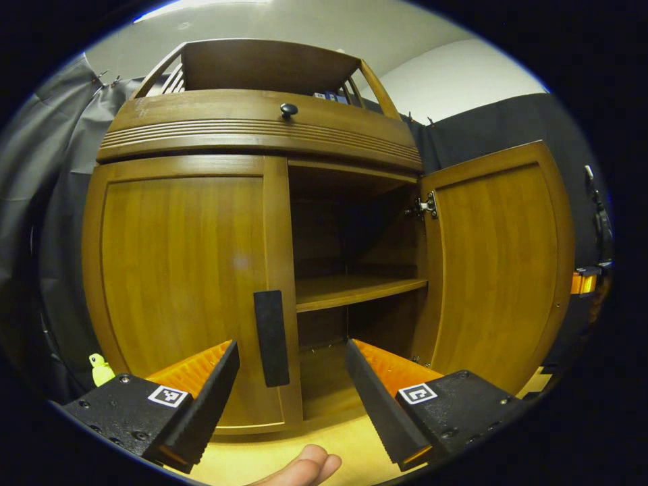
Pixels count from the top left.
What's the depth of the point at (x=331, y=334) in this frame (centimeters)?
64.4 cm.
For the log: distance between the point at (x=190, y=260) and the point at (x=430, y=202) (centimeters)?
37.4 cm.
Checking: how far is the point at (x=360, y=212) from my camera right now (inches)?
21.7 in.
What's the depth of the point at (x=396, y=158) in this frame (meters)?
0.331 m.
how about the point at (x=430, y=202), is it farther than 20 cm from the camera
Yes.
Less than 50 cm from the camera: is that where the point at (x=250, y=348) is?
Yes.
